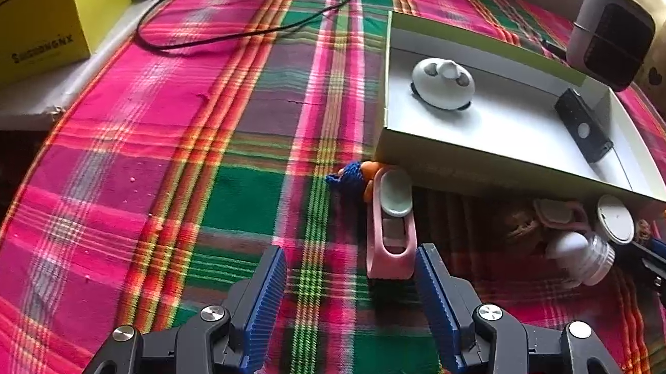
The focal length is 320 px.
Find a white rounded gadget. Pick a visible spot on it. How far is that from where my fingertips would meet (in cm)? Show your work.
Where the fingertips would meet: at (349, 254), depth ≈ 13.1 cm
White rounded gadget: at (443, 83), depth ≈ 20.7 cm
Ahead = object depth - fingertip depth = 20.7 - 13.1 = 7.6 cm
Right of the fingertips ≈ 6.6 cm
Down from the fingertips ≈ -9.7 cm
Straight-line distance = sqrt(ahead^2 + right^2 + down^2) = sqrt(7.6^2 + 6.6^2 + (-9.7)^2) = 14.0 cm
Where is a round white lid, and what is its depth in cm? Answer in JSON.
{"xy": [615, 220], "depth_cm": 13.3}
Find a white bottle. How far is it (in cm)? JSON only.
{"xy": [580, 251], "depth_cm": 13.0}
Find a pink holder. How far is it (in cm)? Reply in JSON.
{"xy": [391, 228], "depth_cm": 12.8}
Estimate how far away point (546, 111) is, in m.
0.236
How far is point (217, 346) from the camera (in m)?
0.067
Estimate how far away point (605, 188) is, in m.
0.142
